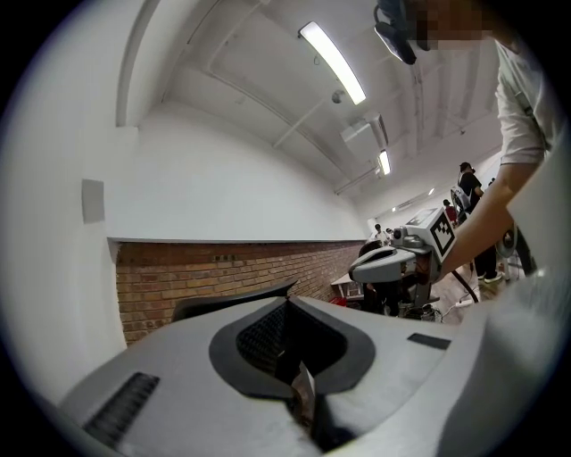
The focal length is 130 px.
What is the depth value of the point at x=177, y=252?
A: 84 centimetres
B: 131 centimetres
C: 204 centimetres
A
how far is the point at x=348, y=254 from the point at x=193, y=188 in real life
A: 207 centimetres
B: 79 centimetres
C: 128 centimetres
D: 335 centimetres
D
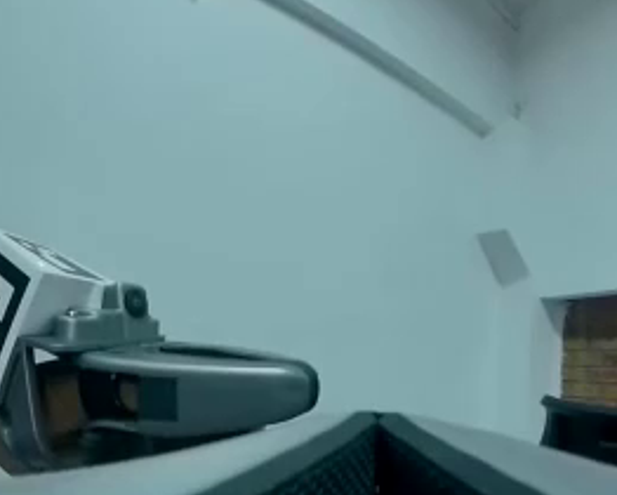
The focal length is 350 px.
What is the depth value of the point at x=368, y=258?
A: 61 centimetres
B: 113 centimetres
B
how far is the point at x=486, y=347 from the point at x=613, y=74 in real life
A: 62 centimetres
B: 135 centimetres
B
